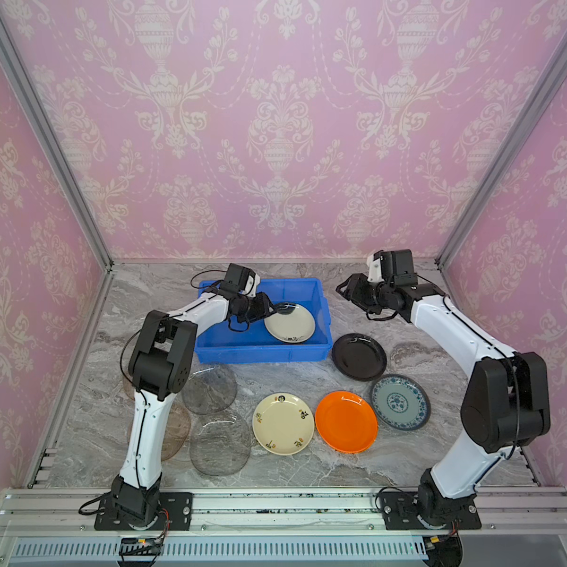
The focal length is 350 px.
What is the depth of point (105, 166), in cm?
99.7
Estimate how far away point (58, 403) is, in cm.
96.6
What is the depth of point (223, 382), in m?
0.952
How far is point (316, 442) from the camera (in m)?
0.850
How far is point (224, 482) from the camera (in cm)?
79.8
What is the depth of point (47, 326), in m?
0.947
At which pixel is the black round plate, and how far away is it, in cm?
(359, 357), 96.4 cm
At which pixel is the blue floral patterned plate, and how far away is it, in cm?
(399, 401), 91.0 cm
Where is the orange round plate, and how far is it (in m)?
(346, 423), 0.865 m
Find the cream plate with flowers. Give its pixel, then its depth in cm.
(283, 424), 87.3 cm
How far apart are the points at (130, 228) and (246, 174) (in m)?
0.447
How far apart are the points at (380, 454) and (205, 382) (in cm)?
46.9
